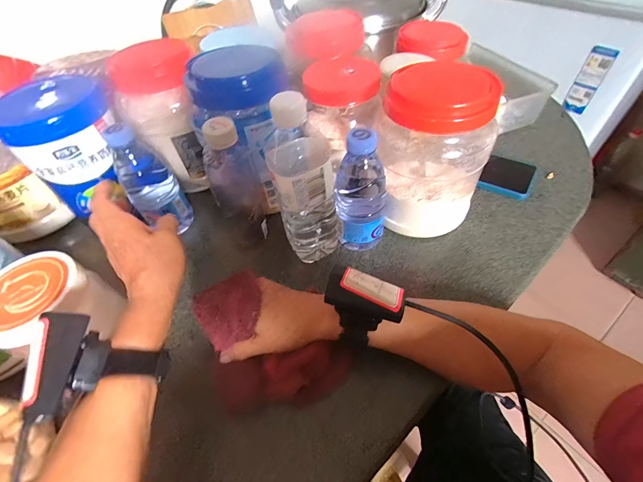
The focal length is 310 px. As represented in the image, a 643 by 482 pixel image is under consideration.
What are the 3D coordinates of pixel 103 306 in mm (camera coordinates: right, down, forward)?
(-202, 61, 292)

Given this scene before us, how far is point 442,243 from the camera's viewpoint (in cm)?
42.4

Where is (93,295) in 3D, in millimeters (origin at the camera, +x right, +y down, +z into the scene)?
(-208, 50, 288)

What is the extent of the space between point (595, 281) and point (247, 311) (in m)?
1.50

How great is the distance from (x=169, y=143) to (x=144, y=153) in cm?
6.2

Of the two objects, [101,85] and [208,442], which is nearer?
[208,442]

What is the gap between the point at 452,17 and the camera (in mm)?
1150

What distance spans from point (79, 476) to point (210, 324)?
13.4 cm

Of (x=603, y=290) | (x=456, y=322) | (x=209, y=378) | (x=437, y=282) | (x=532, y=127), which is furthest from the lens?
(x=603, y=290)

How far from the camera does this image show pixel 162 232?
301 mm

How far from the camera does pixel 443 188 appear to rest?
1.338 ft

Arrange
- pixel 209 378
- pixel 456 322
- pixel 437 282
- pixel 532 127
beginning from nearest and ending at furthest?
pixel 456 322
pixel 209 378
pixel 437 282
pixel 532 127

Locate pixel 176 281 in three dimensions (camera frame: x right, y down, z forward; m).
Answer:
(-0.136, 0.038, 0.295)

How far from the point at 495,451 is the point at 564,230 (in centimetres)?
34.1

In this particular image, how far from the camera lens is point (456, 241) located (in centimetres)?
42.5

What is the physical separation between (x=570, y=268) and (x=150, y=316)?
1.52 m

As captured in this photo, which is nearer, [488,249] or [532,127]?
[488,249]

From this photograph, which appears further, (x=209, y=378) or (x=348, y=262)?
(x=348, y=262)

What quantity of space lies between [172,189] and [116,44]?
1605mm

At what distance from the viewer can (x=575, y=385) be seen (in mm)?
259

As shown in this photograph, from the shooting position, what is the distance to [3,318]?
10.24 inches

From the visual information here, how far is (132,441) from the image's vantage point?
222mm

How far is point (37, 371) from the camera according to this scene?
208mm
